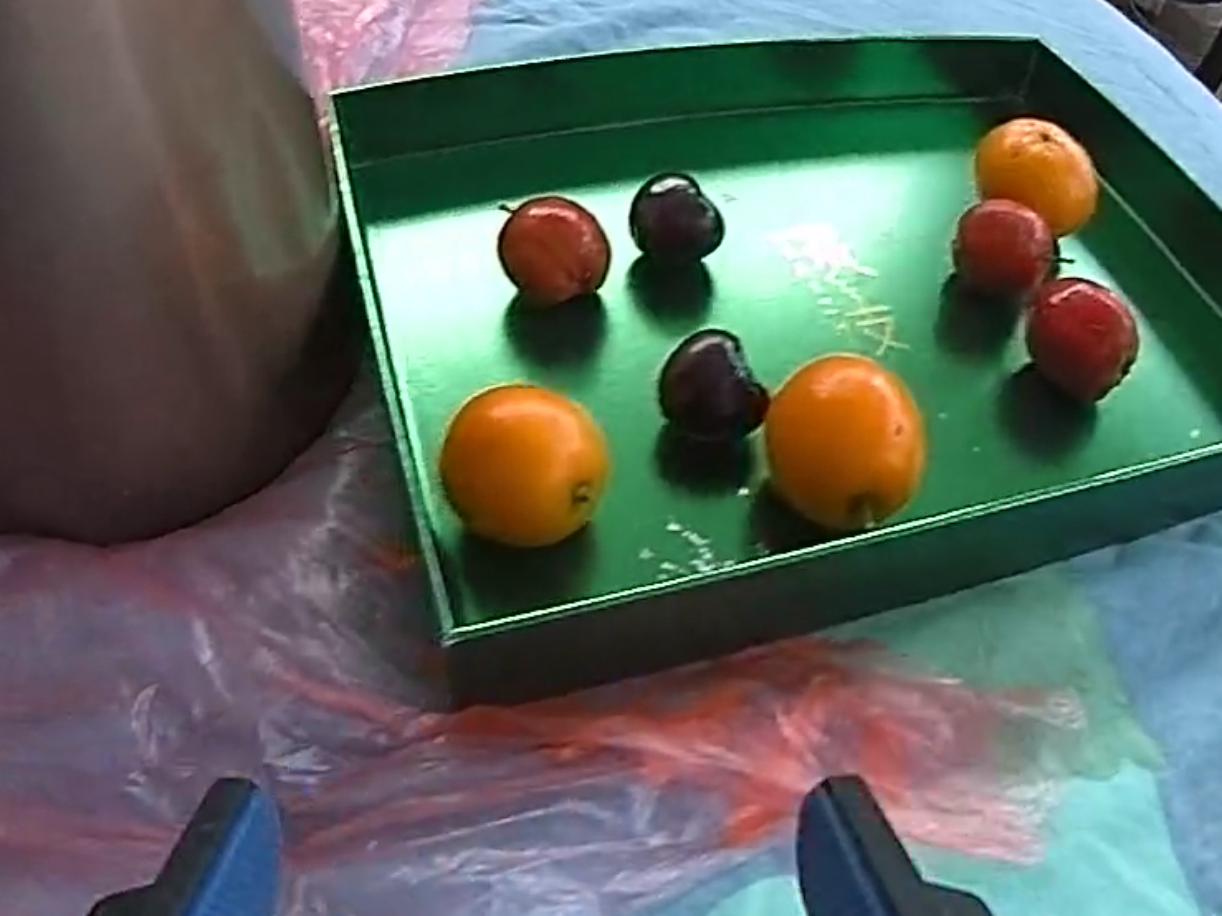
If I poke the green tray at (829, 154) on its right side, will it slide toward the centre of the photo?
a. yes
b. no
a

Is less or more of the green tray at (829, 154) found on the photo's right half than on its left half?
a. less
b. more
b

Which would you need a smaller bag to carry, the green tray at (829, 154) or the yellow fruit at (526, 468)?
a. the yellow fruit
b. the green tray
a

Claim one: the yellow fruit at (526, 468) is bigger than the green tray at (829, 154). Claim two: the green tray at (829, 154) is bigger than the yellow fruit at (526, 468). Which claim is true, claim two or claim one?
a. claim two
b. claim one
a

